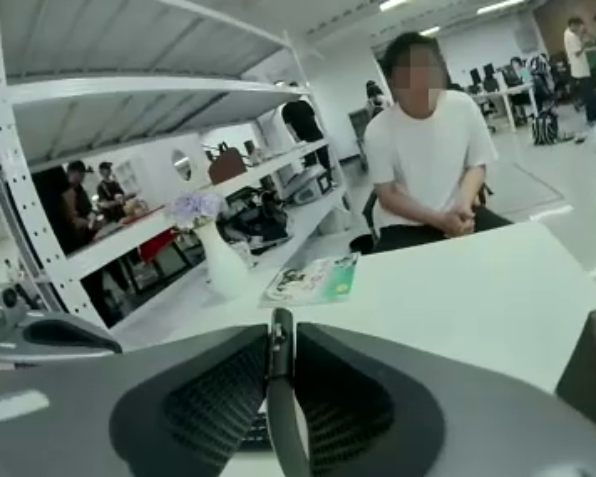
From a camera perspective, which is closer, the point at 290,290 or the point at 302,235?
the point at 290,290

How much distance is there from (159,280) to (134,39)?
7.168ft

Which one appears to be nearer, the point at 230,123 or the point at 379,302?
the point at 379,302

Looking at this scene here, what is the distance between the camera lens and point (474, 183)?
884 millimetres

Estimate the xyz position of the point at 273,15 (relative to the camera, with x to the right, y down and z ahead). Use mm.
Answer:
(-309, -3027, 2664)

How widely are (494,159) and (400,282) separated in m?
0.823

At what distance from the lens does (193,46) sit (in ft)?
3.779

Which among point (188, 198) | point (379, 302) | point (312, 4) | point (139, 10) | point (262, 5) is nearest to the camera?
point (379, 302)

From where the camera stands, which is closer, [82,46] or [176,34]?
[82,46]

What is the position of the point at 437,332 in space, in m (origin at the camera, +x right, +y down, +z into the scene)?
(0.192, 0.133, 0.325)

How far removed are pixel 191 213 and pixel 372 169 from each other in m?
0.805

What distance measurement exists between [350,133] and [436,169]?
4.682 m

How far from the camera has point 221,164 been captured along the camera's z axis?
3.276ft

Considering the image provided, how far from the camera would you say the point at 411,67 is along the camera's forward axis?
0.720 meters

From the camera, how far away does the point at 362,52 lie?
14.475 feet

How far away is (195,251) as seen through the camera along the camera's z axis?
284.5 cm

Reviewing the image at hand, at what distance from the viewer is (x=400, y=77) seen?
765mm

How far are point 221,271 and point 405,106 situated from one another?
87.8cm

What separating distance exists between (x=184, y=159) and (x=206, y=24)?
345.7 cm

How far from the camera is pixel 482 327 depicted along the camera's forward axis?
11.56 inches

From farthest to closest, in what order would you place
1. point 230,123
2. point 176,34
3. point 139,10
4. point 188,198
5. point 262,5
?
point 262,5 → point 230,123 → point 176,34 → point 139,10 → point 188,198

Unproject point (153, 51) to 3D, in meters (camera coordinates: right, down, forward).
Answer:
(-0.787, -0.993, 1.018)

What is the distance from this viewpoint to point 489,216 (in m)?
0.840
